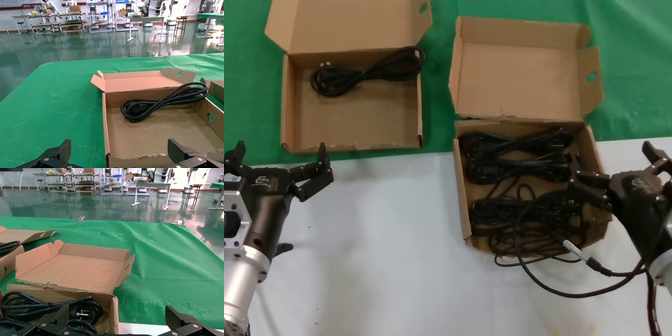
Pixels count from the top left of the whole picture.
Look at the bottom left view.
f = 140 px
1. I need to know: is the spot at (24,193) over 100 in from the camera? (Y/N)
Y
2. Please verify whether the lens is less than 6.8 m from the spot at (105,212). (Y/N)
Y
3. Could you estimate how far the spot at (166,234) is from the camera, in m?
approx. 0.579 m
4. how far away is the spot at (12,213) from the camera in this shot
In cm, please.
approx. 299.0 cm
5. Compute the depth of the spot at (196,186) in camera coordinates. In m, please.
approx. 3.746 m
